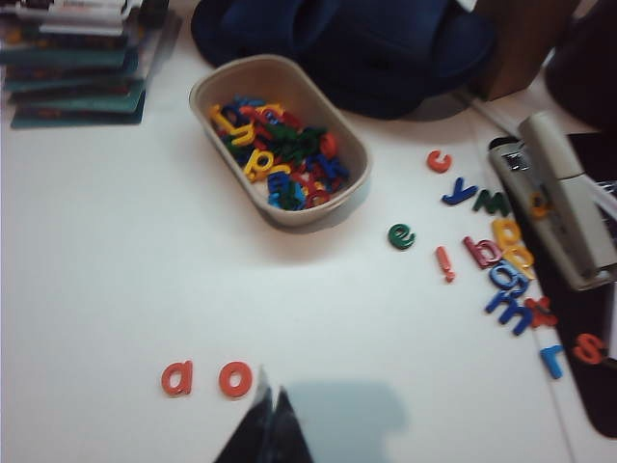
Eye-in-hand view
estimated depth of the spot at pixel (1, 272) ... 370 mm
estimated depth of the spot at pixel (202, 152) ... 442 mm
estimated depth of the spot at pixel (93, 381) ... 329 mm
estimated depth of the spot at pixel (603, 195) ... 413 mm
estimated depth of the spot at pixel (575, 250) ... 373 mm
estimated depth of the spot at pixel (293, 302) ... 365 mm
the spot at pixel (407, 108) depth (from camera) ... 466 mm
